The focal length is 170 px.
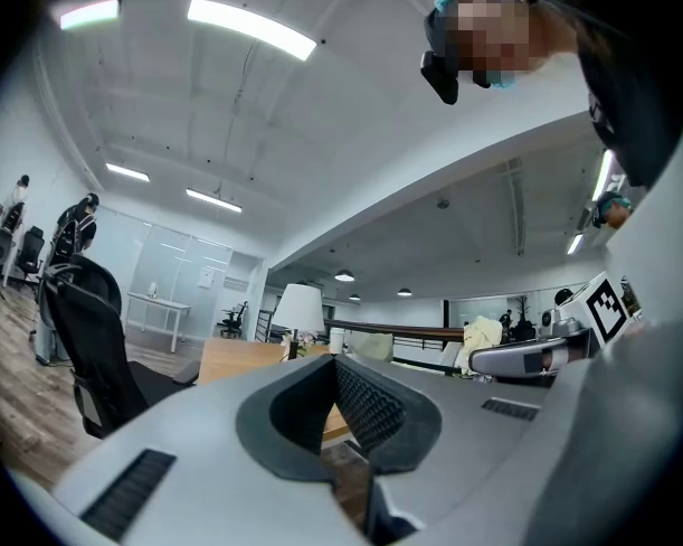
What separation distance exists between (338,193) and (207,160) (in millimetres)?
3048

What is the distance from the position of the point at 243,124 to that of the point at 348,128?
177.4 centimetres

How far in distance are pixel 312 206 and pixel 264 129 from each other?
5.412ft

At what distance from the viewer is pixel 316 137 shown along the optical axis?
232.3 centimetres

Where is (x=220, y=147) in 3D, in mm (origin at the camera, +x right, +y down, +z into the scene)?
(-2319, -2442, 2364)

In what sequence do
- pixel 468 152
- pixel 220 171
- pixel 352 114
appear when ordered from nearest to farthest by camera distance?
pixel 468 152 → pixel 352 114 → pixel 220 171

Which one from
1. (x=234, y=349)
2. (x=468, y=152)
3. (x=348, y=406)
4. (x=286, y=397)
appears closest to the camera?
(x=286, y=397)

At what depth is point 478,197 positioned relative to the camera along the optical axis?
2318 millimetres

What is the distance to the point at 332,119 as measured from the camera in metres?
2.01

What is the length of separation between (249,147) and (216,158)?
2.944 ft

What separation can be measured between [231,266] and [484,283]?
7.80m

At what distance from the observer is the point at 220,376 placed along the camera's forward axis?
41.8cm

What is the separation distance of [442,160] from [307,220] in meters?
2.50

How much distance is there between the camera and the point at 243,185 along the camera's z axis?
3388mm

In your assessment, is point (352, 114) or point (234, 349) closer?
point (234, 349)

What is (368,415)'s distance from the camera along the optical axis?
0.225 ft

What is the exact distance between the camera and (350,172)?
2.30 metres

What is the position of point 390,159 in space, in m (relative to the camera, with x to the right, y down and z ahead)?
(0.555, -1.267, 1.639)

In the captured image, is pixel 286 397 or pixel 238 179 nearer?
pixel 286 397

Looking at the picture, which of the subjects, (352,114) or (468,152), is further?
(352,114)

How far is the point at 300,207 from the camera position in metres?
3.74

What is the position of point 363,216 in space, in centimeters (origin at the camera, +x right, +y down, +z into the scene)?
(25.6, -64.5, 186.0)

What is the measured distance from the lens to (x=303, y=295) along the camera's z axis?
621 mm
